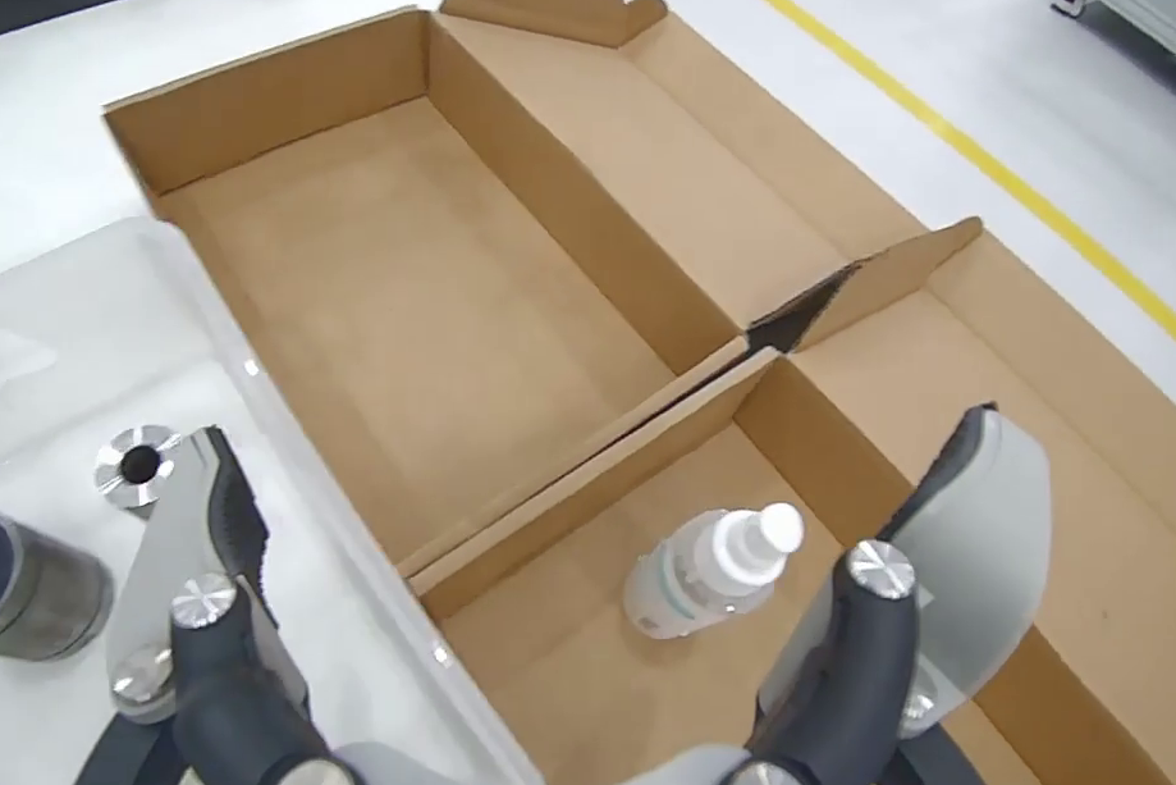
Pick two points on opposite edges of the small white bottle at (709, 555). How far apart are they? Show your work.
Actual size ≈ 3.9 cm
Edges: (695, 518), (734, 615)
Size in pixels = √((734 − 695)² + (615 − 518)²) = 105 px
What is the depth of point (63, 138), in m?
0.40
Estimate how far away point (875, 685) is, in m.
0.07
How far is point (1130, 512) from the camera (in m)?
0.35
